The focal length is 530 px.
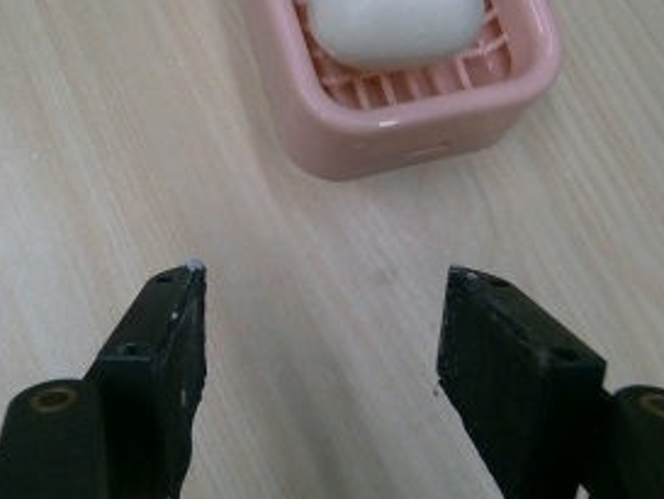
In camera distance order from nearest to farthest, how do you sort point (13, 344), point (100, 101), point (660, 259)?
1. point (13, 344)
2. point (100, 101)
3. point (660, 259)

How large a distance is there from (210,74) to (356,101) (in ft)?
0.17

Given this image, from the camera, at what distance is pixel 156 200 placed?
0.17 meters

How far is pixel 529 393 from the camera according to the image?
0.07 metres

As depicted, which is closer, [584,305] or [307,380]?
[307,380]

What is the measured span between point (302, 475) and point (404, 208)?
0.303ft

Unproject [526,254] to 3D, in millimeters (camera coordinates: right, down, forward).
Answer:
(65, 2, 188)

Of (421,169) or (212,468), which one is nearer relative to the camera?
(212,468)

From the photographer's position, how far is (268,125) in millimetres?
181

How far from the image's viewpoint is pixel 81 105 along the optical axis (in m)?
0.17

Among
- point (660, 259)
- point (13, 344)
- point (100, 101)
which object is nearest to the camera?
point (13, 344)

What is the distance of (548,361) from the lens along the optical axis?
7.1cm

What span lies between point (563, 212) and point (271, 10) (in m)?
0.12

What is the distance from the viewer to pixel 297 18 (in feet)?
0.52

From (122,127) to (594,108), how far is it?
0.555ft

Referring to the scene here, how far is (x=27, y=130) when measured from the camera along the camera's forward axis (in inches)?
6.48

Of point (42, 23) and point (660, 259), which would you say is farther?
point (660, 259)

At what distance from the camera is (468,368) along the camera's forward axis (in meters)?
0.09

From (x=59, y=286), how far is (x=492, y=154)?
15.2 cm

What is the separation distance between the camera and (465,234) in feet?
0.61

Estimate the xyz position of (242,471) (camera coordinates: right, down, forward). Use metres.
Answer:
(-0.027, 0.067, 0.155)

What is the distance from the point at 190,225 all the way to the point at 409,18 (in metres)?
0.09

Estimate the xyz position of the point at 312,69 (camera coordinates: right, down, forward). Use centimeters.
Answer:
(-0.6, -5.1, 15.3)
